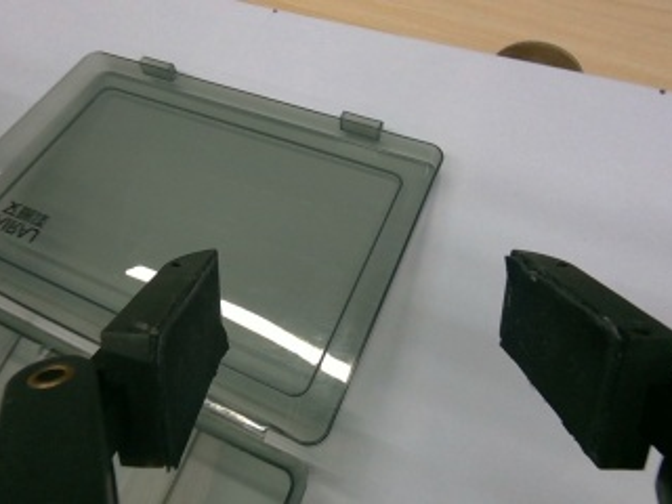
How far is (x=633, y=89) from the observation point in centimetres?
21.5

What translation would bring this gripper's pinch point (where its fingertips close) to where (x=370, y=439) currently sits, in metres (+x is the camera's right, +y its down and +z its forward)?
(0.007, 0.065, 0.060)

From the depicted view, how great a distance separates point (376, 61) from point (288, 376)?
6.46 inches

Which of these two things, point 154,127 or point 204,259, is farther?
point 154,127

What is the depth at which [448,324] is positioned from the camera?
186 millimetres

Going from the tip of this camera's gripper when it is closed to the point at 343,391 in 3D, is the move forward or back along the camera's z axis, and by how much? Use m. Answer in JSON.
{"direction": "forward", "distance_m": 0.065}

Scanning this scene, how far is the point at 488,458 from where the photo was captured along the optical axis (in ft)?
0.548

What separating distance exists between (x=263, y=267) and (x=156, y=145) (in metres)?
0.091

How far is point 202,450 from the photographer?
0.176 m

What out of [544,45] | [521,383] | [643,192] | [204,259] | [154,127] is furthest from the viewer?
[544,45]

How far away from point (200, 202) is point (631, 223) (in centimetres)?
19.0

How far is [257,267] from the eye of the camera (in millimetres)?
201

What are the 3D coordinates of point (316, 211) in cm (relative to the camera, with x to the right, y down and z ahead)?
(-0.9, -1.9, 20.9)

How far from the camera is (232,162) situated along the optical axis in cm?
22.3

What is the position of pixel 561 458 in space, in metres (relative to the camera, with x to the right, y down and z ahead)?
(0.081, 0.074, 0.165)

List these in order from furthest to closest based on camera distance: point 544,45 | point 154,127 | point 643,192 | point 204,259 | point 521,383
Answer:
point 544,45 > point 154,127 > point 643,192 > point 521,383 > point 204,259

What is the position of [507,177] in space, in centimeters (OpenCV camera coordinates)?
(7.7, -3.3, 20.7)

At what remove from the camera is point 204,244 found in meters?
0.208

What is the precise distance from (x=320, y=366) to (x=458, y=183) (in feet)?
0.333

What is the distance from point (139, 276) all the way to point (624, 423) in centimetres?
19.0

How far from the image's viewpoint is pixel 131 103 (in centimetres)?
24.3

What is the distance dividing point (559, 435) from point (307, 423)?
9.2 centimetres

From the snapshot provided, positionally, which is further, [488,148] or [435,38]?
[435,38]

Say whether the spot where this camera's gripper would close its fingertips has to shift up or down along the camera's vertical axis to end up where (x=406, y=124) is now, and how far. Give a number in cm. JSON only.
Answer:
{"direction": "up", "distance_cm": 6.8}

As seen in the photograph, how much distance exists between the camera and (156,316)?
2.78 inches

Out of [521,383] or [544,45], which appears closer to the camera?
[521,383]

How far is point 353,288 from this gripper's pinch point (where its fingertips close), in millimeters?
82
